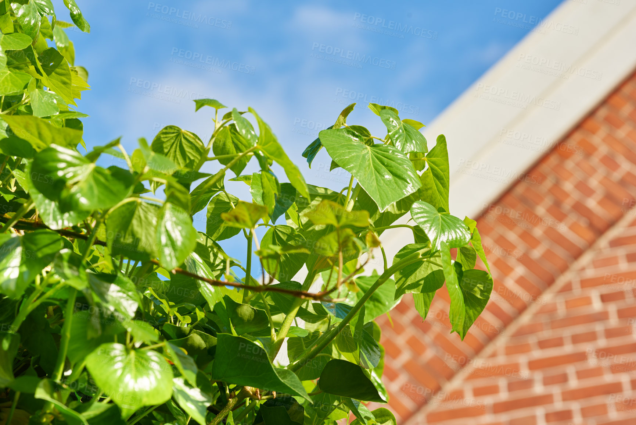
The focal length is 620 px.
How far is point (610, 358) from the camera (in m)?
2.268
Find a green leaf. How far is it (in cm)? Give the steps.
Position in the image: (372, 166)
Edge pixels: (321, 131), (411, 192)
Size in pixels = sqrt((411 - 321)^2 + (192 - 131)^2) = 109 px
Actual size ≈ 8.7 cm
Depth = focal length * actual size / size in pixels = 620 * 8.7 / 109 = 49.5 cm
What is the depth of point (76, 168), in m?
0.363
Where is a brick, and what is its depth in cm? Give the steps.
Position in the image: (522, 403)
Edge pixels: (492, 408), (553, 397)
Size in pixels = sqrt((553 - 492)^2 + (408 - 397)^2) = 62 px
Actual size ≈ 22.3 cm
Depth = focal length * actual size / size in pixels = 620 * 22.3 / 62 = 223.0 cm
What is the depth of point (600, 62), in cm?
267.2
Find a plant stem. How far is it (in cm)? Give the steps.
Position in the image: (354, 312)
Edge pixels: (293, 371), (420, 252)
Size in pixels = sqrt((420 - 293)^2 + (371 - 252)^2) = 174 px
Actual size ≈ 14.0 cm
Depth = focal length * actual size / size in pixels = 620 * 14.0 / 174 = 49.9 cm
